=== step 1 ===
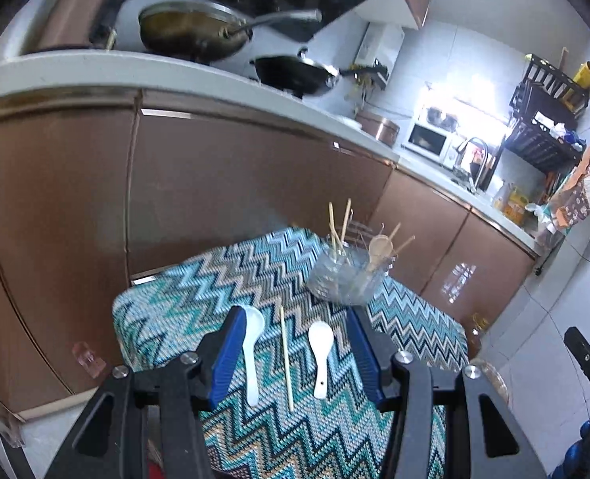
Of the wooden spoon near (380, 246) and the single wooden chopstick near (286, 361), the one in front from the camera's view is the single wooden chopstick.
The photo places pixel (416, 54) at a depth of 129.9 centimetres.
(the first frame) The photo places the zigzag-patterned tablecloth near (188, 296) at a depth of 35.6 centimetres.
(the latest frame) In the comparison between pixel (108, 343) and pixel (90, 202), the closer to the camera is pixel (90, 202).
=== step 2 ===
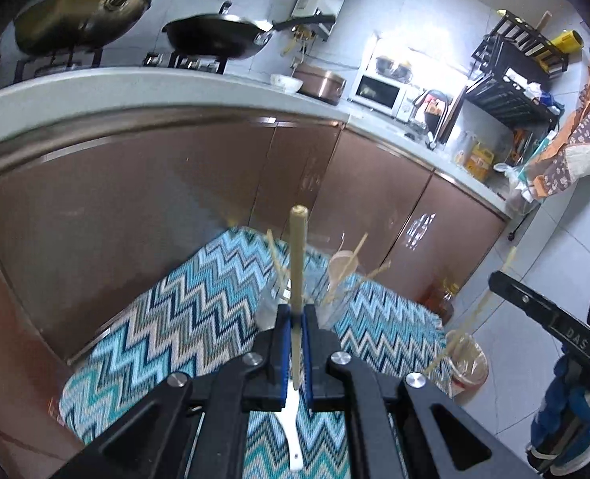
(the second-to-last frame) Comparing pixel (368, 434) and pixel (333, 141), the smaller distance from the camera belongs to pixel (368, 434).
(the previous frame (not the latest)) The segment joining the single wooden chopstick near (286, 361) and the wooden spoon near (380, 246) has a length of 28.5 centimetres.
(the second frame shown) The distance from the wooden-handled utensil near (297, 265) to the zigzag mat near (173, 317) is 33.3 centimetres.
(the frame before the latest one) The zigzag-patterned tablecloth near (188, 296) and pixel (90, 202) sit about 21.6 centimetres from each other.
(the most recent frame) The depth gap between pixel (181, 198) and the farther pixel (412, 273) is 76.1 centimetres.
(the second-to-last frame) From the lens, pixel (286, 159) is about 53.9 centimetres away.
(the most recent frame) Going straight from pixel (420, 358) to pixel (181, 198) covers 54.5 centimetres.
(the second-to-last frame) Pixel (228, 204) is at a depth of 48.4 centimetres.
